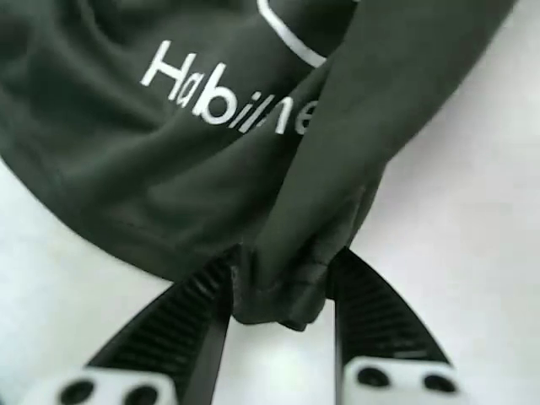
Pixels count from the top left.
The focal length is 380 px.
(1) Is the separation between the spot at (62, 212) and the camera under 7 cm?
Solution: no
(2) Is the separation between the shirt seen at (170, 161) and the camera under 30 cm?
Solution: yes
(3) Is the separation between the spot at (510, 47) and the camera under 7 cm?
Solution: no
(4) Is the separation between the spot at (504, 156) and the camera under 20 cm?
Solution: yes
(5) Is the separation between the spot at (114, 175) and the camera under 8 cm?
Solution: no
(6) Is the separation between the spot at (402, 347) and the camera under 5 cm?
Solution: no
